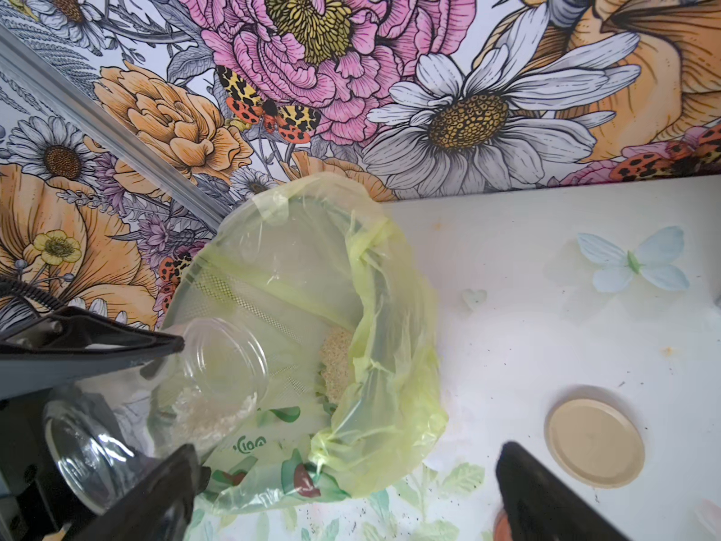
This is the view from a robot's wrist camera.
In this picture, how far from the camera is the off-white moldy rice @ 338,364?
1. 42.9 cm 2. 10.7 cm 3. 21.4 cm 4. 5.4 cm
1
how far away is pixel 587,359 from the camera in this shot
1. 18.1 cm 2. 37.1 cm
2
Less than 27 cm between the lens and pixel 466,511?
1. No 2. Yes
1
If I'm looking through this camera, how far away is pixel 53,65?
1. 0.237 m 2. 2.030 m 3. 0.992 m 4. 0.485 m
4
